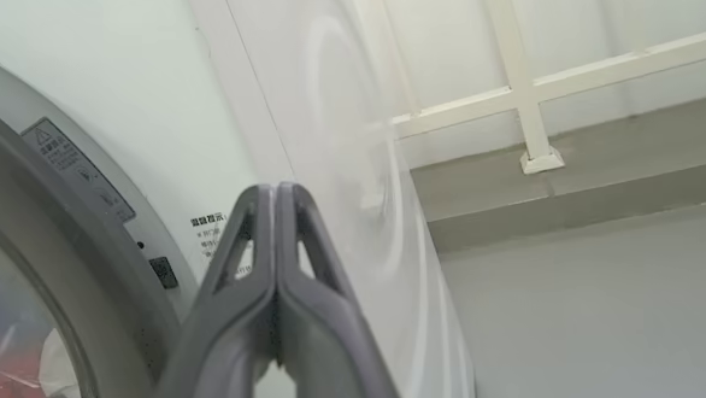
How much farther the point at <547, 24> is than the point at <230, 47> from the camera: 89cm.
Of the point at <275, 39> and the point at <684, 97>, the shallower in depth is the point at <275, 39>.
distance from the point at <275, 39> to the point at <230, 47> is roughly 8cm
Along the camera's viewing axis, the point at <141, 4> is 26cm out.
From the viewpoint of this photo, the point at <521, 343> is 92cm away.
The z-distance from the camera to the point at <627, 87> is 128cm.
